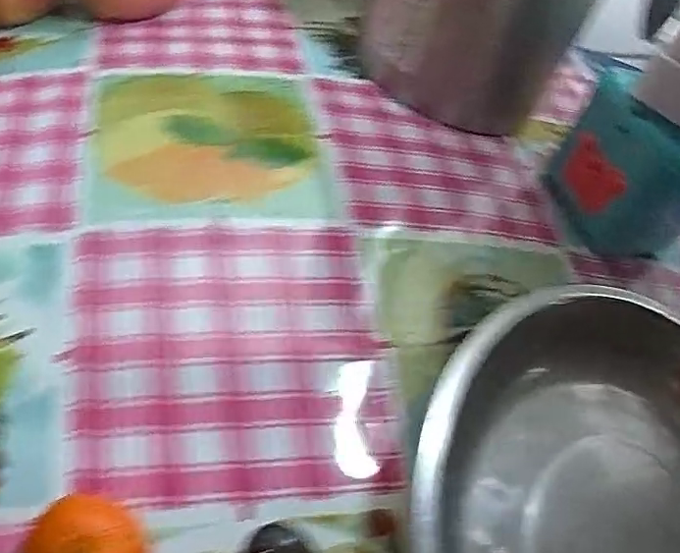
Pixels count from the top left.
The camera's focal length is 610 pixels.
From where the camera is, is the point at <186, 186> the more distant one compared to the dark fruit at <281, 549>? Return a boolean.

True

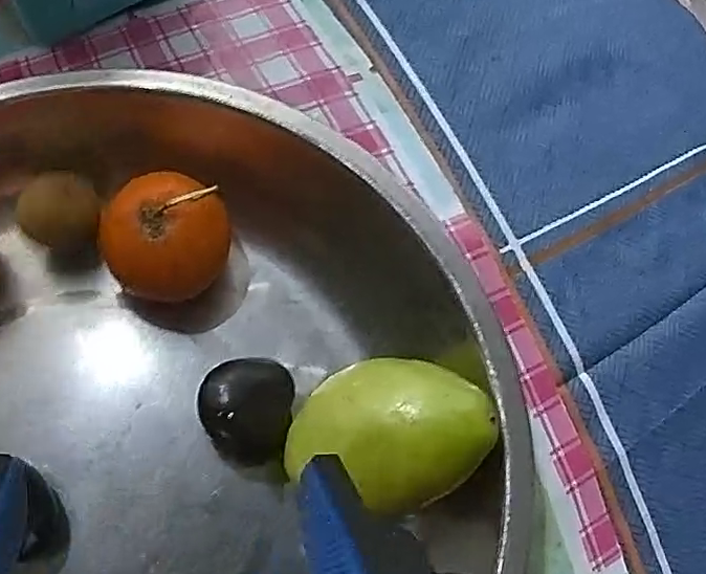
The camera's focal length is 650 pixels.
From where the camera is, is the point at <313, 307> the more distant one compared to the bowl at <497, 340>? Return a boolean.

True

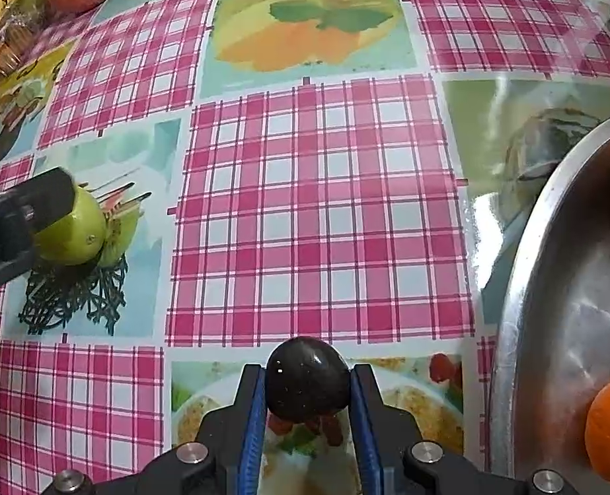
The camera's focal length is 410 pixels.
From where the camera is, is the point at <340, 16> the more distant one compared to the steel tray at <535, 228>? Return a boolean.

True

